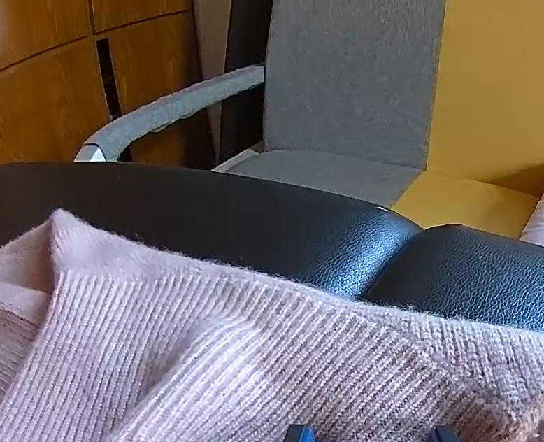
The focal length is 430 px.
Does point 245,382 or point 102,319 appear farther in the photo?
point 102,319

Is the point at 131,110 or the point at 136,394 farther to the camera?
the point at 131,110

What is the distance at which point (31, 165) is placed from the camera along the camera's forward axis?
56.7 cm

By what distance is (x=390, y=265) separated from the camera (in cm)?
23.1

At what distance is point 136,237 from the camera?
11.90 inches

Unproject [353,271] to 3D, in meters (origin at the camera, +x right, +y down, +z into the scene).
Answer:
(0.044, 0.027, 0.229)

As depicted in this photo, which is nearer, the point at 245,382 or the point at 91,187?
the point at 245,382

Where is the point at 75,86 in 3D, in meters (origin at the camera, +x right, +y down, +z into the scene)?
(-0.557, -0.395, 1.085)

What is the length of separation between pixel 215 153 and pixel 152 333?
143.8 cm

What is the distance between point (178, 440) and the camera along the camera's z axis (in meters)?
0.114

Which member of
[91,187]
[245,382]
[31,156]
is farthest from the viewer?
[31,156]

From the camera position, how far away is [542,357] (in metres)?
0.114

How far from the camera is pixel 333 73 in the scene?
82.1 centimetres

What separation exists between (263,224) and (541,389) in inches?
7.97

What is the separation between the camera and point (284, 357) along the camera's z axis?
13.5 centimetres

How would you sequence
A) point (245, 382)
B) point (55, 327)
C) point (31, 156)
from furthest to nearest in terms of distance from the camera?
point (31, 156) > point (55, 327) > point (245, 382)

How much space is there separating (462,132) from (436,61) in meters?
0.137

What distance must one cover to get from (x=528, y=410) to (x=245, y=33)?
40.97 inches

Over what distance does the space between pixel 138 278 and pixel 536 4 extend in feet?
2.316

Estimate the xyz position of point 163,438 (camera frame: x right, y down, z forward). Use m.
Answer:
(-0.035, 0.061, 0.113)

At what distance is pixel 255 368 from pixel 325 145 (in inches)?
30.73

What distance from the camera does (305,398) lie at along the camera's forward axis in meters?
0.124

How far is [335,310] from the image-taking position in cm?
14.5
